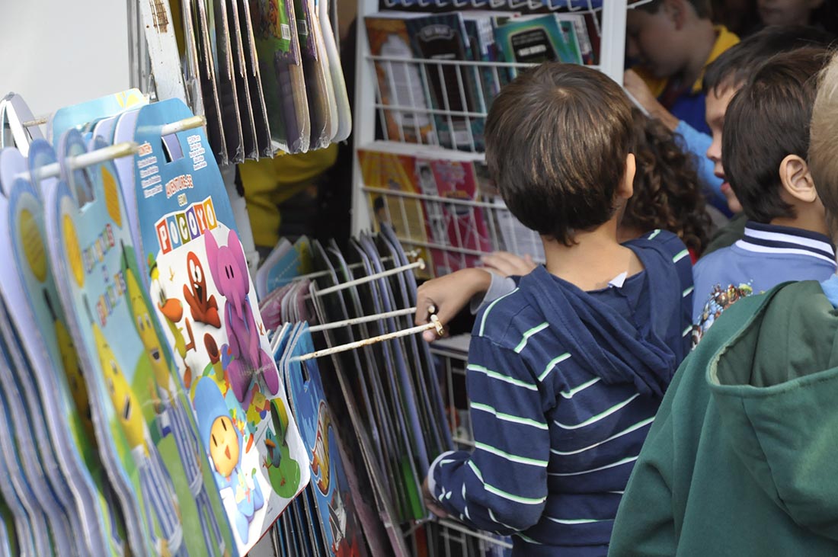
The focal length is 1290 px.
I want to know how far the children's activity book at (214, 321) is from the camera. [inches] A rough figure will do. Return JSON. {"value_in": 43}
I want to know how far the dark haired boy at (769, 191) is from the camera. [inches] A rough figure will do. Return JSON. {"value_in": 56}
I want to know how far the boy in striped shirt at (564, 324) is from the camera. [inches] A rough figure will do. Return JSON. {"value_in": 51}
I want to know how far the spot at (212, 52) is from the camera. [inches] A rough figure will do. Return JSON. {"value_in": 49}
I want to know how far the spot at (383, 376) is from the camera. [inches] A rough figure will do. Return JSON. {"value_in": 64}
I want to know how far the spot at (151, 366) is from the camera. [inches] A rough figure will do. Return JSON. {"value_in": 38}
